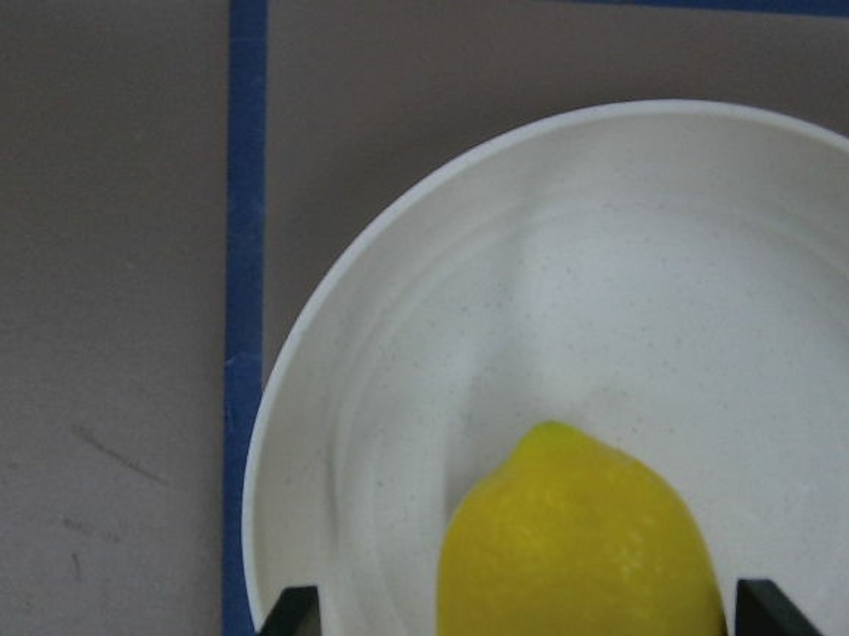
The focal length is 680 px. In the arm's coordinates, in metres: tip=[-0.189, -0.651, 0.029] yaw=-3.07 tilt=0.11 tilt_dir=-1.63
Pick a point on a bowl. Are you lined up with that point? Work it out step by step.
Bowl: at (696, 282)
Spot straight below the gripper: (523, 598)
Error right in the picture ≈ 0.050 m
Error up in the picture ≈ 0.076 m
Picture right, in the arm's axes = (cos(yaw), sin(yaw)) = (cos(-3.07), sin(-3.07)) = (-0.997, -0.072)
Picture up, in the arm's axes = (-sin(yaw), cos(yaw)) = (0.072, -0.997)
Move = error right × picture right + error up × picture up = 0.050 × (-0.997, -0.072) + 0.076 × (0.072, -0.997) = (-0.044, -0.079) m
Target = tip + move = (-0.189, -0.651) + (-0.044, -0.079) = (-0.233, -0.730) m
Length of the move = √((-0.044)² + (-0.079)²) = 0.090 m
Lined up (within 0.02 m)? 0.090 ≥ 0.02, so no
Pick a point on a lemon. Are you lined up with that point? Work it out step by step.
Lemon: at (579, 598)
Spot straight below the gripper: (523, 598)
Error right in the picture ≈ 0.008 m
Error up in the picture ≈ 0.011 m
Picture right, in the arm's axes = (cos(yaw), sin(yaw)) = (cos(-3.07), sin(-3.07)) = (-0.997, -0.072)
Picture up, in the arm's axes = (-sin(yaw), cos(yaw)) = (0.072, -0.997)
Move = error right × picture right + error up × picture up = 0.008 × (-0.997, -0.072) + 0.011 × (0.072, -0.997) = (-0.007, -0.012) m
Target = tip + move = (-0.189, -0.651) + (-0.007, -0.012) = (-0.196, -0.663) m
Length of the move = √((-0.007)² + (-0.012)²) = 0.014 m
Lined up (within 0.02 m)? 0.014 < 0.02, so yes
